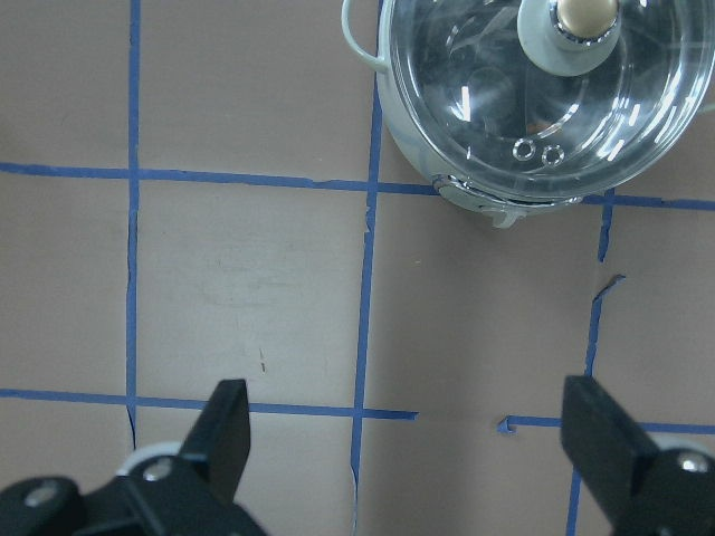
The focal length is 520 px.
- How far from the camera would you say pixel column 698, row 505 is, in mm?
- 87 millimetres.
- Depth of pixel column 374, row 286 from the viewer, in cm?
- 51.2 centimetres.
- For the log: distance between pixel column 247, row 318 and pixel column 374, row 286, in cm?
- 12.9 centimetres.
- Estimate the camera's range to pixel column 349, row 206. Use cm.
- 50.3 centimetres.
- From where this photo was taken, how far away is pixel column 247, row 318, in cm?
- 51.4 centimetres.
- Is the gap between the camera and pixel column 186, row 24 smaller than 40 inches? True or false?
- True.
